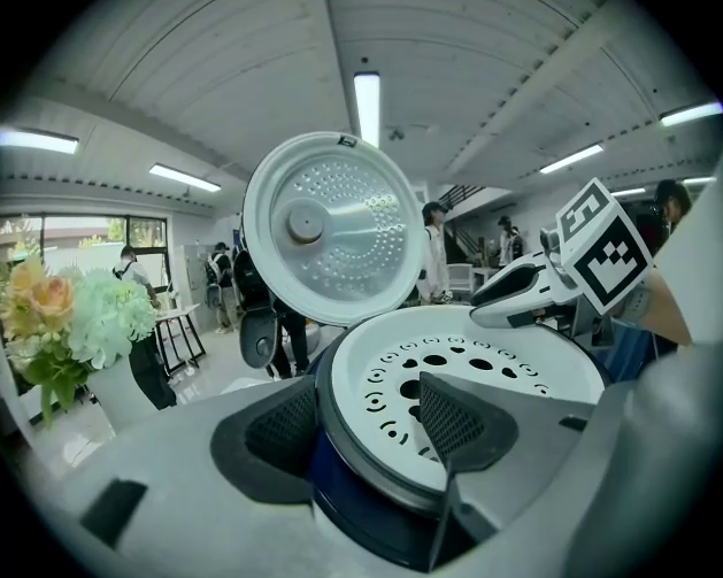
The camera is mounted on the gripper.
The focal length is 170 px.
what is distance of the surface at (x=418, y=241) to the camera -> 28.1 centimetres
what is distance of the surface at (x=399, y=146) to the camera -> 228.5 centimetres
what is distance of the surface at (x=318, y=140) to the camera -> 17.8 centimetres
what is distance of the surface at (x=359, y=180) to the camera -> 22.5 centimetres
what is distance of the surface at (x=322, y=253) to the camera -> 20.5 centimetres
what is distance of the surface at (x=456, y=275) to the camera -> 295.8 centimetres
